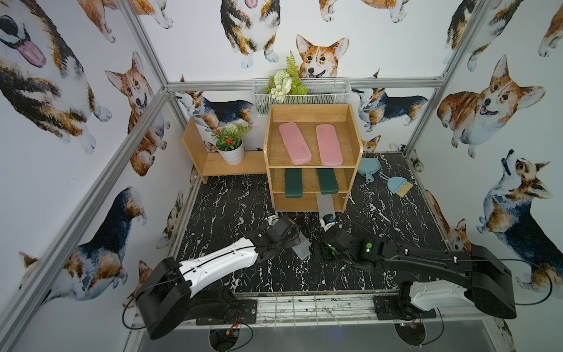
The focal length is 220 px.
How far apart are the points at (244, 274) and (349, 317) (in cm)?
40.6
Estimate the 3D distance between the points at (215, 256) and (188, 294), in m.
0.097
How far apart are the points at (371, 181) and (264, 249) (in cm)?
70.4
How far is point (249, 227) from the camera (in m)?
0.964
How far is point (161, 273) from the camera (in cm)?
43.5
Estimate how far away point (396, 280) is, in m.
0.818
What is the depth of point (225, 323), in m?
0.671
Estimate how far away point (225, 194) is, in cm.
108.0
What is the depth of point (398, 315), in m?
0.739
